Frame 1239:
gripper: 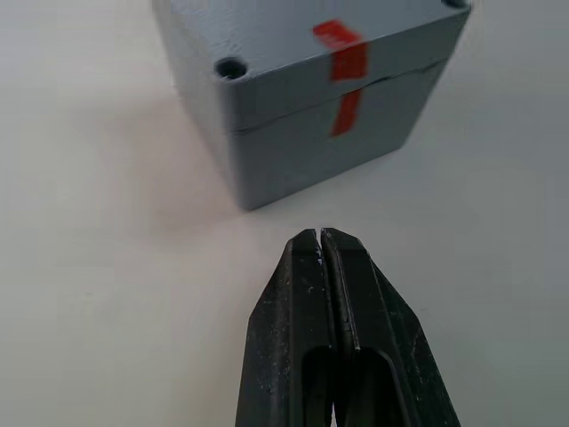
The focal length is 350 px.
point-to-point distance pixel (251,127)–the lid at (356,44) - 3 cm.
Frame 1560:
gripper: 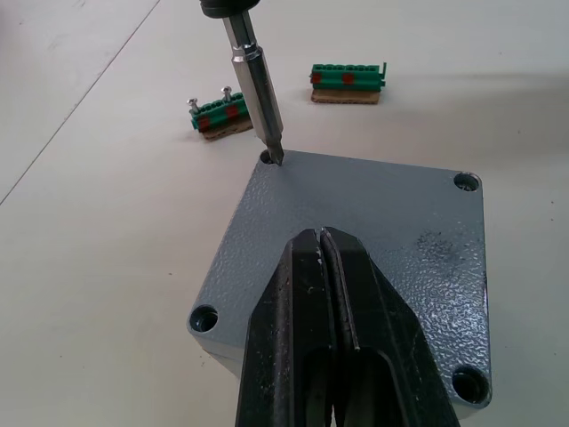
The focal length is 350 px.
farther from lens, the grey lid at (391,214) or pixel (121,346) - Pixel (121,346).
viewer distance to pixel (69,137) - 26 cm.
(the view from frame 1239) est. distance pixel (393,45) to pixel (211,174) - 8 cm.
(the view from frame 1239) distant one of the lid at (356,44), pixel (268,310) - The lid at (356,44).
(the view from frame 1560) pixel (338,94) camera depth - 24 cm.
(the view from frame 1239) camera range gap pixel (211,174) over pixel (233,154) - 3 cm.
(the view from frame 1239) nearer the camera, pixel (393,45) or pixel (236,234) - Pixel (393,45).
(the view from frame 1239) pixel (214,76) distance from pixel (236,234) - 6 cm.
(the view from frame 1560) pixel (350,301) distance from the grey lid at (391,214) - 5 cm.
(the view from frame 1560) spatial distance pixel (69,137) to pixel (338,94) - 20 cm.
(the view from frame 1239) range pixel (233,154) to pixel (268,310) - 5 cm.
